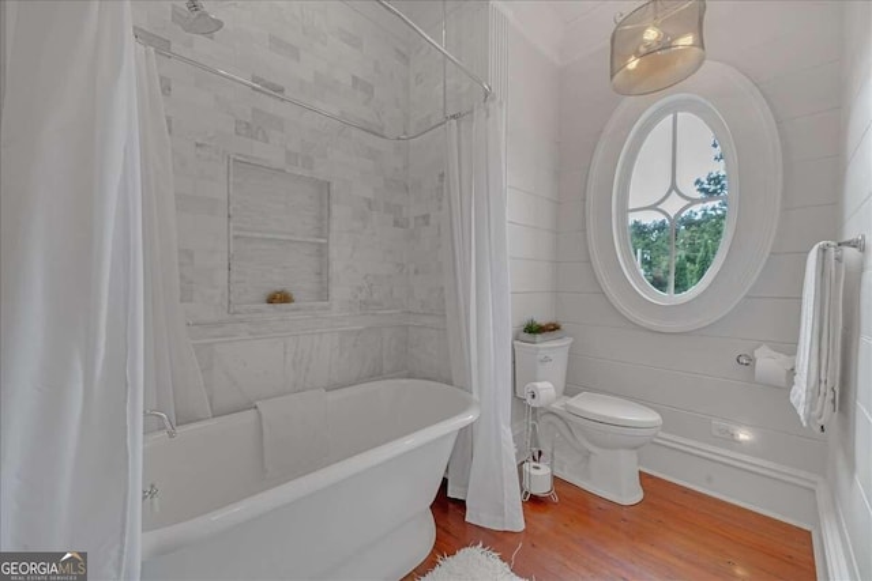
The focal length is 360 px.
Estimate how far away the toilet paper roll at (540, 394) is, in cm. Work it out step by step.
Endpoints: (523, 395), (556, 395)
Physical size ≈ 19.5 cm
Size in pixels = 556 − 523 = 33 px
Distance from the camera = focal length × physical size ÷ size in pixels = 360 × 19.5 ÷ 33 = 212.7 cm
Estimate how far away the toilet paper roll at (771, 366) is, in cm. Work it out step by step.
Endpoints: (769, 346), (769, 385)
Physical size ≈ 19.5 cm
Size in pixels = 385 − 346 = 39 px
Distance from the camera = focal length × physical size ÷ size in pixels = 360 × 19.5 ÷ 39 = 180.0 cm
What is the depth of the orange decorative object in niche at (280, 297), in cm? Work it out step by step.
Endpoints: (265, 299), (294, 298)
Physical size ≈ 15.8 cm
Size in pixels = √((294 − 265)² + (299 − 298)²) = 29 px
Distance from the camera = focal length × physical size ÷ size in pixels = 360 × 15.8 ÷ 29 = 196.1 cm
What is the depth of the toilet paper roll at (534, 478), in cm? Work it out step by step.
Endpoints: (536, 462), (536, 495)
Physical size ≈ 18.9 cm
Size in pixels = 495 − 462 = 33 px
Distance from the camera = focal length × physical size ÷ size in pixels = 360 × 18.9 ÷ 33 = 206.2 cm
